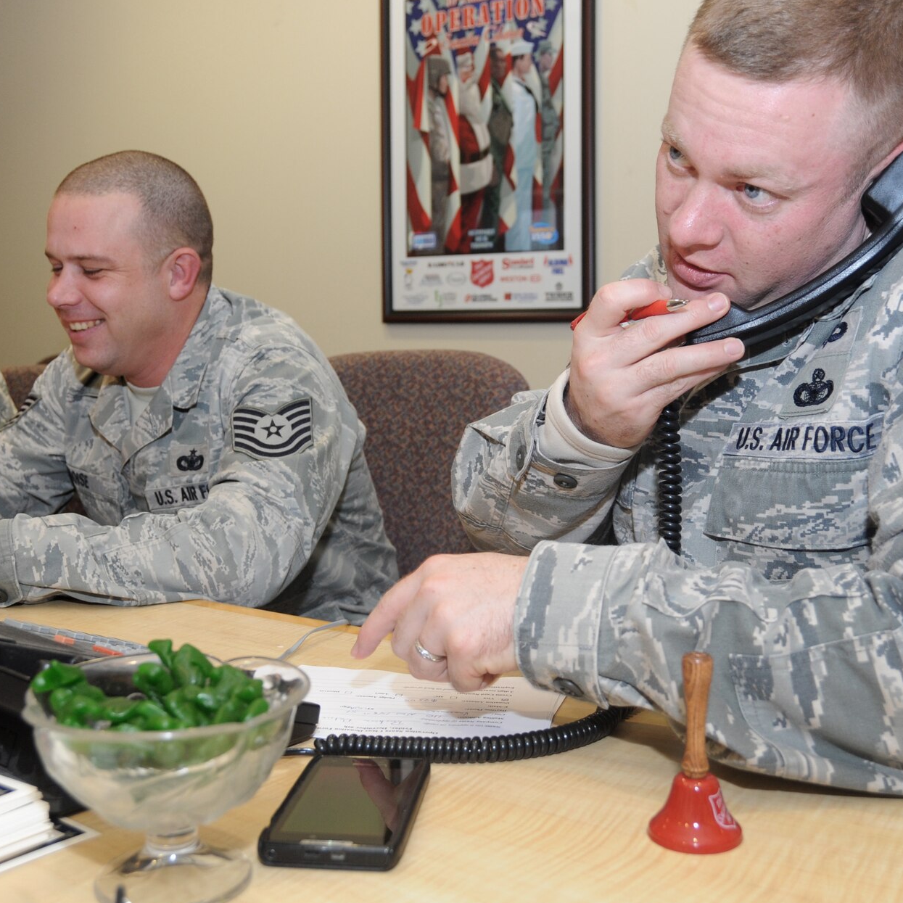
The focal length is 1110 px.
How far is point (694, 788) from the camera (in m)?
0.728
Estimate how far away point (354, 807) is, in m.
0.743
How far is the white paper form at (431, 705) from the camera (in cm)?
99.4
